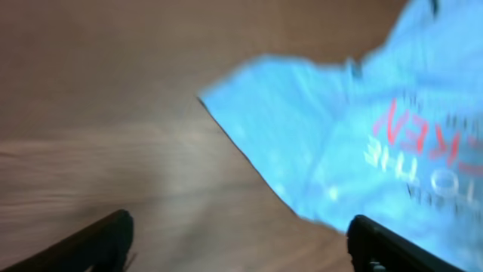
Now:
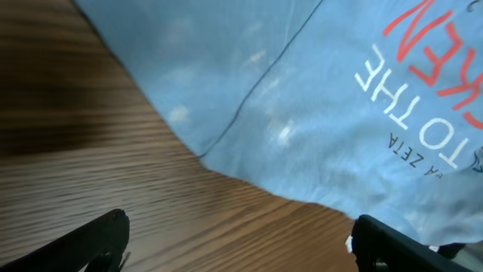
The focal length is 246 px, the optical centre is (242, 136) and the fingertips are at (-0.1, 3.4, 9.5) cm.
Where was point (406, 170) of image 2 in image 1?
[435, 210]
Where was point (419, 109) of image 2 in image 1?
[422, 166]
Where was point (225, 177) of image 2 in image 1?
[308, 222]
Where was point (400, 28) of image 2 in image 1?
[382, 125]
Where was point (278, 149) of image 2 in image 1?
[332, 202]
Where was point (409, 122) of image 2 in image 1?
[418, 175]
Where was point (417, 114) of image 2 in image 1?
[422, 169]
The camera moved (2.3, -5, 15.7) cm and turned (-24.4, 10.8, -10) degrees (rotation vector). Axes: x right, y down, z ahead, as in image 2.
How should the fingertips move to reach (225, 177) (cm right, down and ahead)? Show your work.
In image 1: (308, 222)
Lens distortion: small
Corrected for the turn = (308, 222) rotated by (24.4, -10.8, 10) degrees = (252, 119)
Disparity in y = 119 − 177 = -58 px
Pixels from centre = 119 − 136 = -17 px
Depth = (focal length × move down − pixels from centre × move ahead) ÷ disparity = (246 × (-5) − (-17) × 15.7) ÷ (-58) = (-1230 − (-266.9)) ÷ (-58) = -963.1 ÷ (-58) = 16.6 cm
Right of the camera = (x − centre x) × depth ÷ focal length = (225 − 242) × 16.6 ÷ 246 = -1.1 cm
Down from the camera = (y − centre y) × depth ÷ focal length = (177 − 136) × 16.6 ÷ 246 = 2.8 cm
From the fingertips = (right, down, depth) − fingertips = (-1.1, 2.8, 16.6) − (-0.1, 3.4, 9.5) = (-1.0, -0.6, 7.1) cm
Is that point where the fingertips would close? no
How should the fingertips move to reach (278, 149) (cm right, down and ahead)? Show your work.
In image 1: (332, 202)
Lens distortion: small
Corrected for the turn = (332, 202) rotated by (24.4, -10.8, 10) degrees = (277, 105)
Disparity in y = 105 − 149 = -44 px
Pixels from centre = 105 − 136 = -31 px
Depth = (focal length × move down − pixels from centre × move ahead) ÷ disparity = (246 × (-5) − (-31) × 15.7) ÷ (-44) = (-1230 − (-486.7)) ÷ (-44) = -743.3 ÷ (-44) = 16.9 cm
Right of the camera = (x − centre x) × depth ÷ focal length = (278 − 242) × 16.9 ÷ 246 = 2.5 cm
Down from the camera = (y − centre y) × depth ÷ focal length = (149 − 136) × 16.9 ÷ 246 = 0.9 cm
From the fingertips = (right, down, depth) − fingertips = (2.5, 0.9, 16.9) − (-0.1, 3.4, 9.5) = (2.6, -2.5, 7.4) cm
Is that point where the fingertips would close? no
